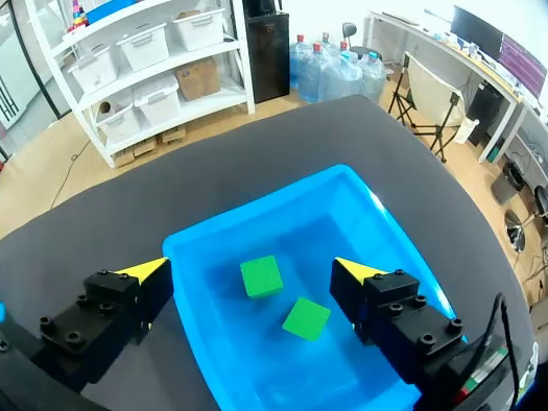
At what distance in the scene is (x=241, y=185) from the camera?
10.56 inches

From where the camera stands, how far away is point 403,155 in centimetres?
28.8

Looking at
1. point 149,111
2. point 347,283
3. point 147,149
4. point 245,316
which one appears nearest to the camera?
point 347,283

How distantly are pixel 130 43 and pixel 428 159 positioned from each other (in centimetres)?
133.7

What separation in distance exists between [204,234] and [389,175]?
24.5 centimetres

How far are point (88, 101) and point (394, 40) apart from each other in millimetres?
2849

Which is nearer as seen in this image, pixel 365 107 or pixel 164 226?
pixel 164 226

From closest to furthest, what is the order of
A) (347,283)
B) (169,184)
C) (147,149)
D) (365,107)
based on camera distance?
(347,283), (169,184), (365,107), (147,149)

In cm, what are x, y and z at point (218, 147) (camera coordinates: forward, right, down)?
(30.4, -8.0, -8.3)

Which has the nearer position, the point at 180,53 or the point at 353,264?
the point at 353,264

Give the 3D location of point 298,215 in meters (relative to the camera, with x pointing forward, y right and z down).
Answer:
(0.204, 0.022, 0.009)

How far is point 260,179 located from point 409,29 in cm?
191.5

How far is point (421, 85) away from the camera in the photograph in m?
0.840

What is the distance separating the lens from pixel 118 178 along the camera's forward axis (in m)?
0.280

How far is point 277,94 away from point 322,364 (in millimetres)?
1714

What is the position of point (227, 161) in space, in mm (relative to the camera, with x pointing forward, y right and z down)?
(290, -63, -60)

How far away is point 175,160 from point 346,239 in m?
0.250

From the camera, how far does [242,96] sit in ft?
4.533

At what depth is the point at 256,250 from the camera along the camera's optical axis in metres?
0.215

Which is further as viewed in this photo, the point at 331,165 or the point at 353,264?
the point at 331,165

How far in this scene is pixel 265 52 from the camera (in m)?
1.235

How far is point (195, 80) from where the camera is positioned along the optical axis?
1.241 metres

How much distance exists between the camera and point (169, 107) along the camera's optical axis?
1.186 m
